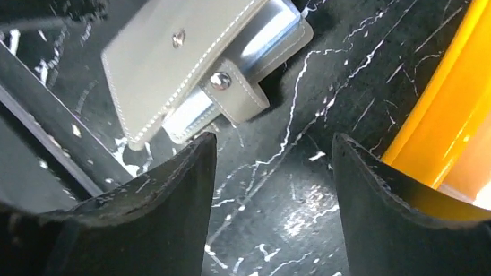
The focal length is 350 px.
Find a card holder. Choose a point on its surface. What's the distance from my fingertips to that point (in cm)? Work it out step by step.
Where the fingertips would meet: pixel (275, 143), depth ~ 14.9 cm
Card holder: pixel (167, 54), depth ~ 16.3 cm
Ahead = object depth - fingertip depth = 16.3 - 14.9 = 1.4 cm
Right of the fingertips ~ -5.1 cm
Down from the fingertips ~ -4.0 cm
Straight-line distance = sqrt(ahead**2 + right**2 + down**2) = sqrt(1.4**2 + (-5.1)**2 + (-4.0)**2) = 6.6 cm
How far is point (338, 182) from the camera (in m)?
0.137
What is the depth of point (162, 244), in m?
0.080
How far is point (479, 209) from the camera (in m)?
0.073
